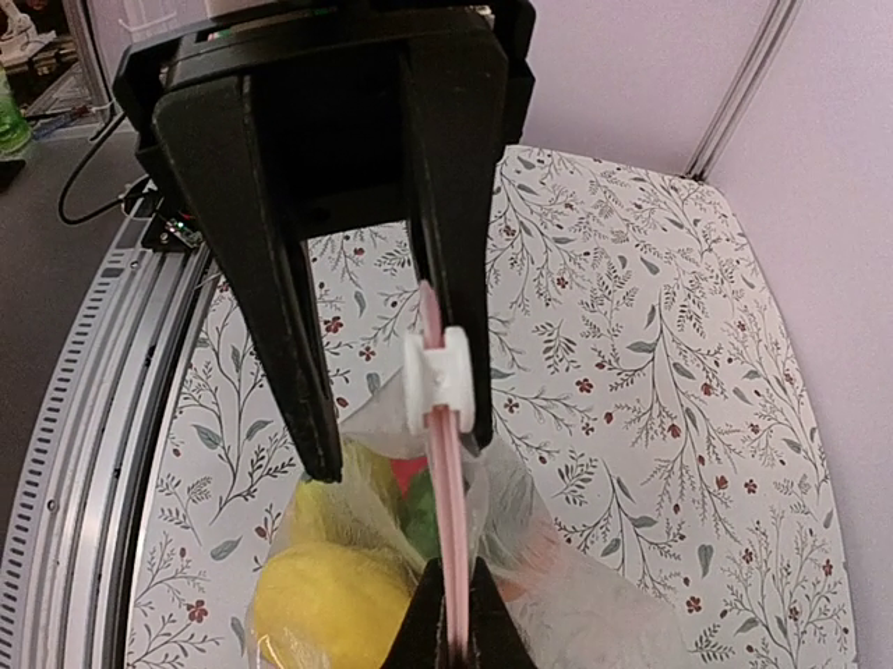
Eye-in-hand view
* **vertical aim offset for the bag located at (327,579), gripper frame:** 6 cm down
* **required lateral move for the bag:** left
* **end effector to the bag axial:** 4 cm
